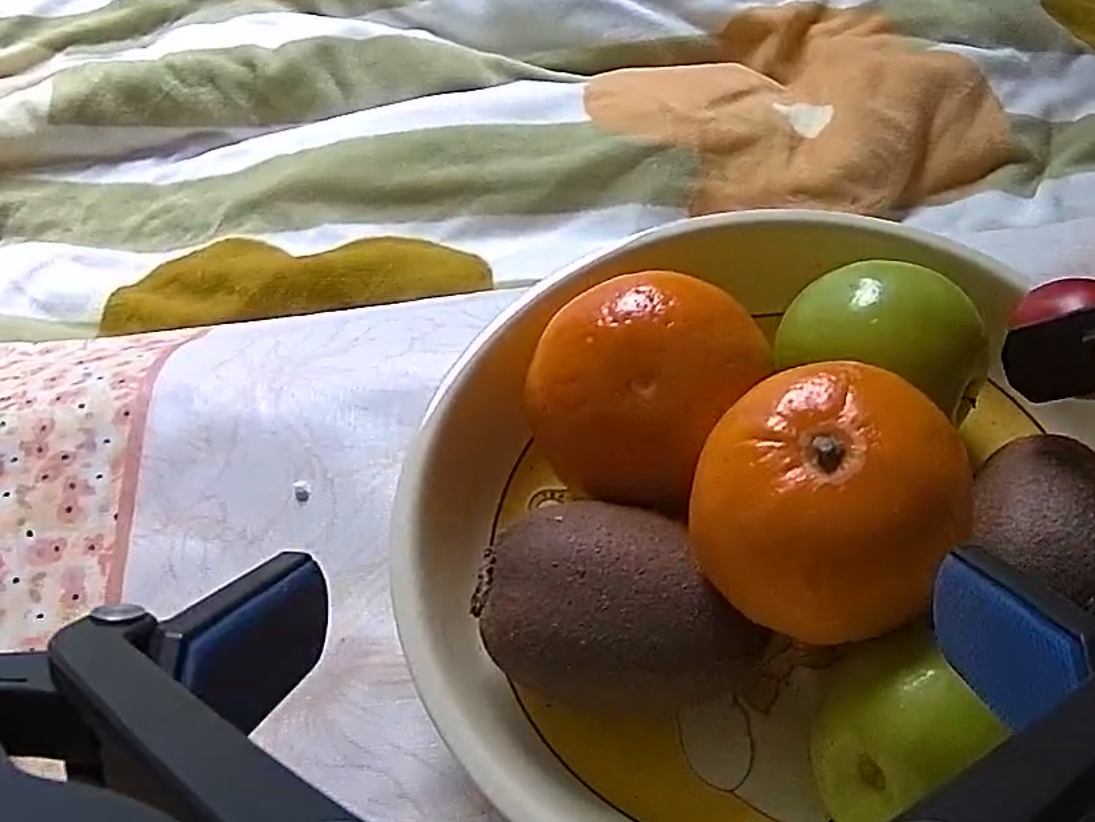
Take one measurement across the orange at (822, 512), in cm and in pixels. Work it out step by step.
Physical span ≈ 5.7 cm
Edges: (759, 624), (899, 378)
Apparent span = √((899 − 759)² + (624 − 378)²) = 283 px
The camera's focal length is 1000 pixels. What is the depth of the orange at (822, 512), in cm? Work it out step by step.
Depth = focal length × physical span ÷ apparent span = 1000 × 5.7 ÷ 283 = 20.1 cm
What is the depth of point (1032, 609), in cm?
11.0
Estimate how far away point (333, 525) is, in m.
0.269
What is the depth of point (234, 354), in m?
0.319
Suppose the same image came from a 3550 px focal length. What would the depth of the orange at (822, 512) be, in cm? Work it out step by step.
Depth = focal length × physical span ÷ apparent span = 3550 × 5.7 ÷ 283 = 71.5 cm
